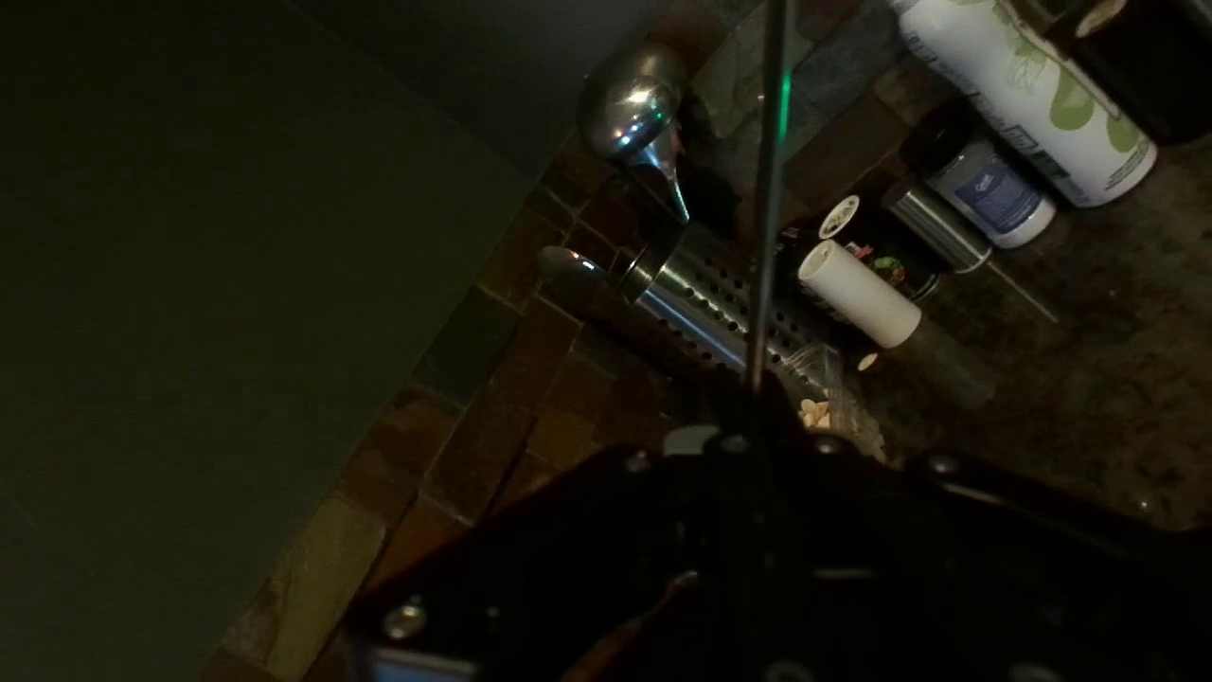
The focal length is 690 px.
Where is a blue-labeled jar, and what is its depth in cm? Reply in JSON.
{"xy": [949, 152], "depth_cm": 45.5}
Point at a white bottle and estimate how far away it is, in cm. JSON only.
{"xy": [1033, 93], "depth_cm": 40.4}
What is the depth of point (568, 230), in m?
0.645
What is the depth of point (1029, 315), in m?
0.436
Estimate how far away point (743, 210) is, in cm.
59.0
